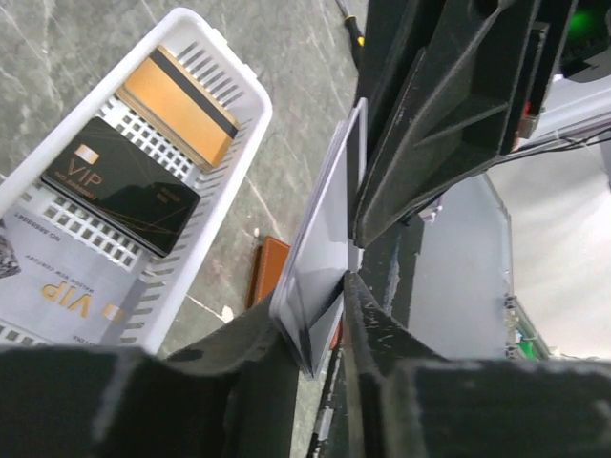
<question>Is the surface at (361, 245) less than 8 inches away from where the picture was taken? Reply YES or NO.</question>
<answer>YES</answer>
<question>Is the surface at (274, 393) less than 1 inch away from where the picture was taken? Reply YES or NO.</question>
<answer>NO</answer>
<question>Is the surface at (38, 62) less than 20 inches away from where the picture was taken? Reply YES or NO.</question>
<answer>YES</answer>
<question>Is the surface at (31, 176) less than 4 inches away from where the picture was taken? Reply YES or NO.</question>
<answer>NO</answer>
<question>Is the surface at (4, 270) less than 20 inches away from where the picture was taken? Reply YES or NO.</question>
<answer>YES</answer>
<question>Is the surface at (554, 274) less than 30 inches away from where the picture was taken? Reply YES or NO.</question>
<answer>NO</answer>
